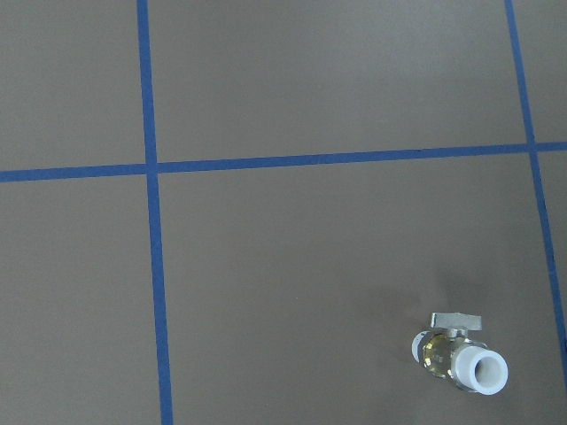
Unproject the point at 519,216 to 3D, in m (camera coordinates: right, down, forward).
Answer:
(0.257, 0.002, 0.447)

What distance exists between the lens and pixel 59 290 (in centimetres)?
36.5

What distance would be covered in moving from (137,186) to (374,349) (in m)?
0.277

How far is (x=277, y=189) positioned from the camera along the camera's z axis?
0.406 metres

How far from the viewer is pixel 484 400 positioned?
0.419 m

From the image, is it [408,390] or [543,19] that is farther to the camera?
[543,19]

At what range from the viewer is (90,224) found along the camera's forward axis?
1.229 ft

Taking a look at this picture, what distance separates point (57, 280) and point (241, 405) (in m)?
0.202

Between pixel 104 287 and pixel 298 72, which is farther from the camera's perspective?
pixel 298 72

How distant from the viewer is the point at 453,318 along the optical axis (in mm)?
370

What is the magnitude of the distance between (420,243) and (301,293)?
0.135 meters

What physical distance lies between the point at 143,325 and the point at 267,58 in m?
0.285

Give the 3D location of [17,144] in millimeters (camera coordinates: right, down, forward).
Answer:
(-241, -63, 371)

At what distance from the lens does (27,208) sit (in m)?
0.367

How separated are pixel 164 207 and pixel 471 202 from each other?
0.317 metres

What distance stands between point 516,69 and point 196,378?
475 millimetres

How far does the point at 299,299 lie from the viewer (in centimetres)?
39.9

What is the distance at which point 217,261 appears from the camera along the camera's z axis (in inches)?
15.34

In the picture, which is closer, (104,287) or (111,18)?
(104,287)

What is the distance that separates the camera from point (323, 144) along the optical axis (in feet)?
1.374

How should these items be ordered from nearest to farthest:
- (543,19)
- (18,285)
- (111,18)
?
(18,285) → (111,18) → (543,19)

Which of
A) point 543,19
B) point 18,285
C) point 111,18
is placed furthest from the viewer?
point 543,19

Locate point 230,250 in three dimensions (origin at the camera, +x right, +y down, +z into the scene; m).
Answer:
(-0.050, 0.034, 0.393)
